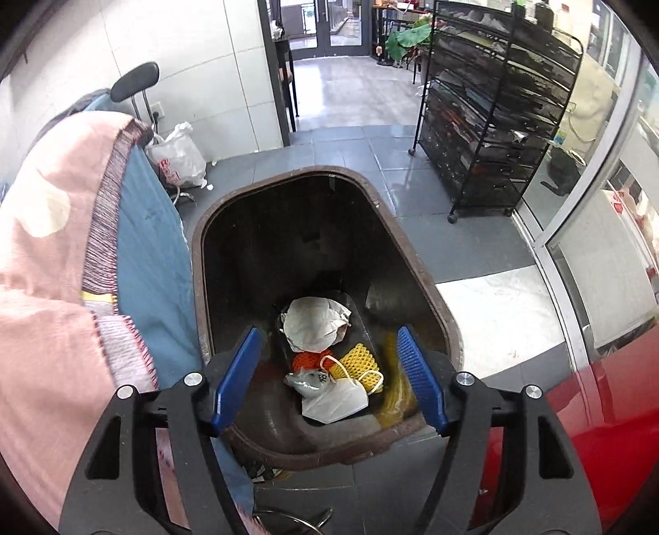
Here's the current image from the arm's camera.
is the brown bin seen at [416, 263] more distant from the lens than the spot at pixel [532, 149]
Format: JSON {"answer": false}
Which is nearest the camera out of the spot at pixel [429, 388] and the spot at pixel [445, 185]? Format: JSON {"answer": "spot at pixel [429, 388]"}
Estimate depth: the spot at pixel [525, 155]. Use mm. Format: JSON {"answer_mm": 635}
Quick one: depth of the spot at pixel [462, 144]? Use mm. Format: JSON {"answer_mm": 737}
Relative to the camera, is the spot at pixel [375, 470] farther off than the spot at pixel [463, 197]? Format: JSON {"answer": false}
